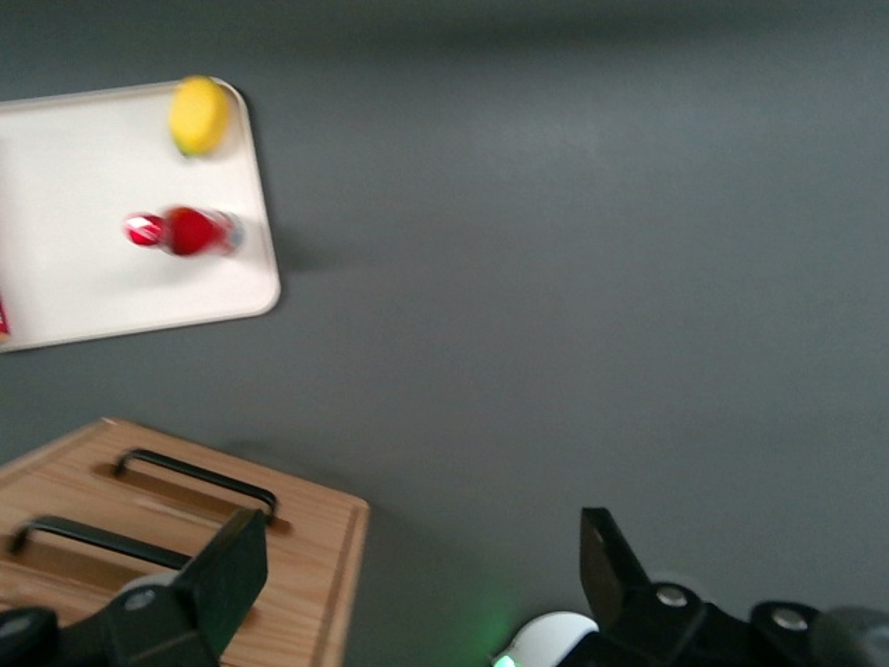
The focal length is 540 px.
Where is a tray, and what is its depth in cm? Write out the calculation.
Pixel: (84, 298)
Edges: (111, 89), (142, 330)
Span in the image = √((142 − 111)² + (330 − 89)²) = 243 px
Real span ≈ 27.2 cm
Distance from the camera = focal length × real span / span in the image = 540 × 27.2 / 243 = 60.4 cm
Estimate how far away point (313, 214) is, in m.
0.628
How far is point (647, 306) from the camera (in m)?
0.677
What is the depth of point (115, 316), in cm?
62.9
